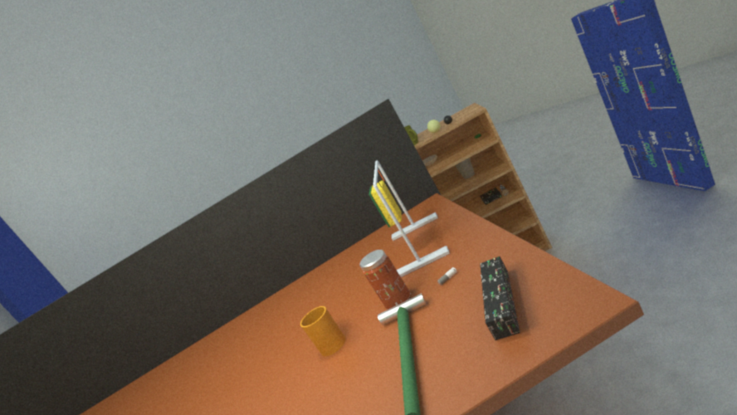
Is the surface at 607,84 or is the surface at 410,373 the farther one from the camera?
the surface at 607,84

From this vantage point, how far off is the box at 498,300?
75.1 centimetres

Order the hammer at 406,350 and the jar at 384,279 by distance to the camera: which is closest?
the hammer

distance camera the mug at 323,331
94.8 centimetres

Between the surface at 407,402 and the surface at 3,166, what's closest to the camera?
the surface at 407,402

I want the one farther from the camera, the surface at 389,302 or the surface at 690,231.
the surface at 690,231

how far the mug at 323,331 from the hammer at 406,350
23.2 centimetres

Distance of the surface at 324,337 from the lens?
95.1 centimetres

